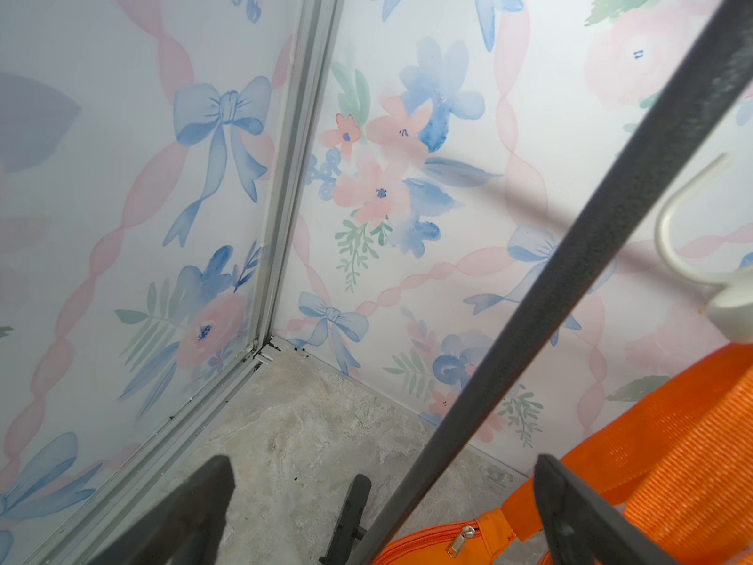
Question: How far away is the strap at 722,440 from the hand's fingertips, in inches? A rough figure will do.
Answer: approximately 5 in

